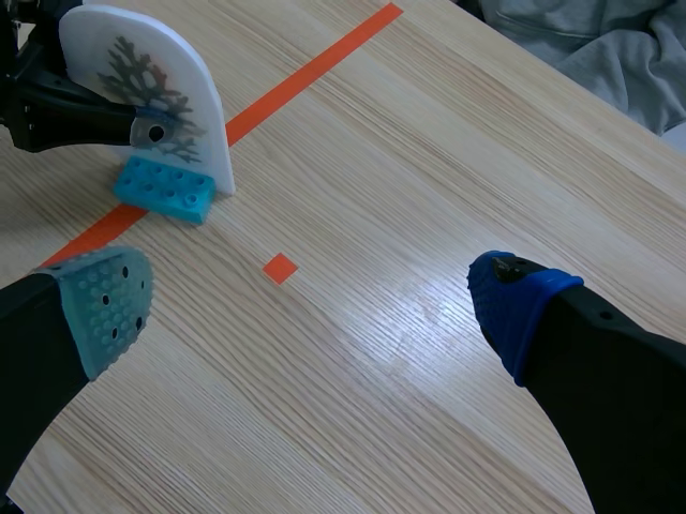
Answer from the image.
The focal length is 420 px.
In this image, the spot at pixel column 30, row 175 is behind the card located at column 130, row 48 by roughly 3.5 inches.
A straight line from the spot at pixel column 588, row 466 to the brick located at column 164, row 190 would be 12.0 inches long.
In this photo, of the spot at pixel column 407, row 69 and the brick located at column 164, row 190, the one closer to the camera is the brick located at column 164, row 190.
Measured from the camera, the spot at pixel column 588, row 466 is 3.0 inches away.
